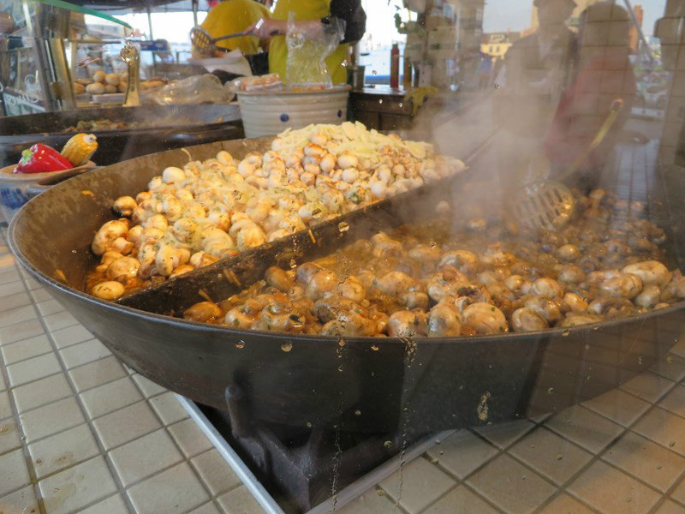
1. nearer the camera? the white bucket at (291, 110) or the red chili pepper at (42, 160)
The red chili pepper
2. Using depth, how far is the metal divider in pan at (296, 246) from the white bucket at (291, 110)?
Roughly 70 cm
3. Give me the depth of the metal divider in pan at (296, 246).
Roughly 124 cm
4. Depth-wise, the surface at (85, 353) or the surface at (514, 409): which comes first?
The surface at (514, 409)
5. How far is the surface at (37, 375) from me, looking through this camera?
Roughly 118 cm
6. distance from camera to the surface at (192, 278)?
Roughly 110 cm
